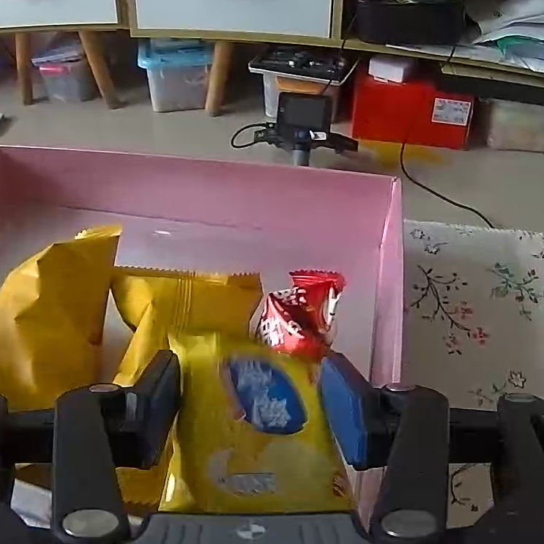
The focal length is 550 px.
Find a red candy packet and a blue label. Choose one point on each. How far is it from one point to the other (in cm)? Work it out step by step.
Red candy packet: pixel (297, 306), depth ≈ 22.2 cm
Blue label: pixel (273, 408), depth ≈ 11.9 cm
Difference across the image ≈ 1.7 cm
Depth difference = 22.2 - 11.9 = 10.3 cm
Distance = √(difference across the image² + depth difference²) = √(1.7² + 10.3²) = 10.4 cm
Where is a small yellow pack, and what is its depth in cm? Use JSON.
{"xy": [257, 448], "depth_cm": 11.3}
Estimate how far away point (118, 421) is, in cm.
9.1
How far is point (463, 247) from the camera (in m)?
0.31
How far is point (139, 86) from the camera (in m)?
1.16
